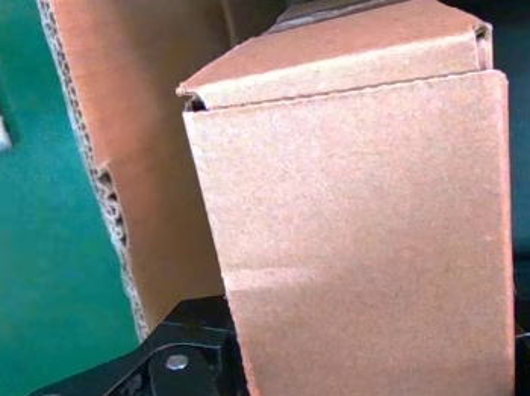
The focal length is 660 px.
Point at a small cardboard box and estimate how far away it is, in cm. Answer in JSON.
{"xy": [349, 111], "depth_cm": 11.1}
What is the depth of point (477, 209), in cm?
11.6
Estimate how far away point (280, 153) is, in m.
0.115
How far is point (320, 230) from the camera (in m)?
0.120
